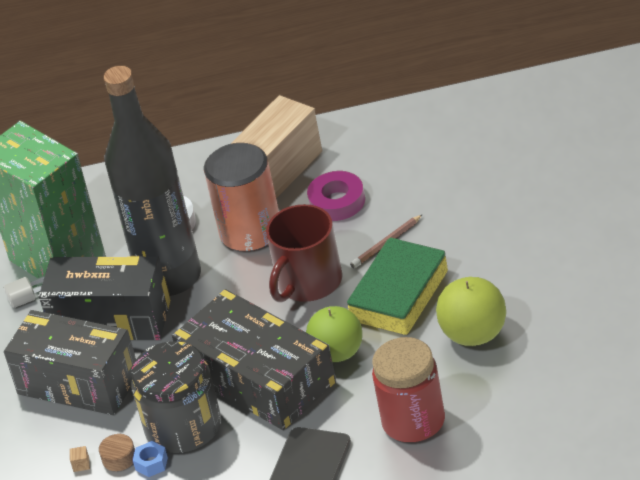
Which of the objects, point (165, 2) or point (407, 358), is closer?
point (407, 358)

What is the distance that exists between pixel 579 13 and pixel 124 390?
1700 mm

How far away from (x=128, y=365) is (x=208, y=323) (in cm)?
10.1

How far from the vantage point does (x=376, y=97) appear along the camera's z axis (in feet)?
14.319

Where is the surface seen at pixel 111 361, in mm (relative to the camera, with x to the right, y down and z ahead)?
(-227, 132, 2924)

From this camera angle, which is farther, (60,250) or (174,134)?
(174,134)

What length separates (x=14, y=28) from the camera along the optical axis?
182.62 inches

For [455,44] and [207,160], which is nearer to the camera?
[207,160]

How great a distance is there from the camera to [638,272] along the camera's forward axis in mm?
2996

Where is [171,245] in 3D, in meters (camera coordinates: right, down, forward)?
(-0.167, 0.006, 3.031)

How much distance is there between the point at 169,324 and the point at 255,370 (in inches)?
7.56

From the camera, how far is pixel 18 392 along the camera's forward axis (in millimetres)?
2995

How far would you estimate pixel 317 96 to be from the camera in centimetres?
438.8

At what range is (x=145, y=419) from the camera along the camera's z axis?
113.18 inches

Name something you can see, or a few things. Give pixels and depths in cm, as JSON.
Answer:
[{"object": "box", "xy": [259, 358], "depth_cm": 290.0}, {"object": "cylinder", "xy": [117, 452], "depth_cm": 288.5}]

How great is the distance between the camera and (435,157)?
318.5cm

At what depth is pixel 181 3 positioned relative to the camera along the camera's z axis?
462.1 cm

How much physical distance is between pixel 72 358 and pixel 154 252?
6.93 inches
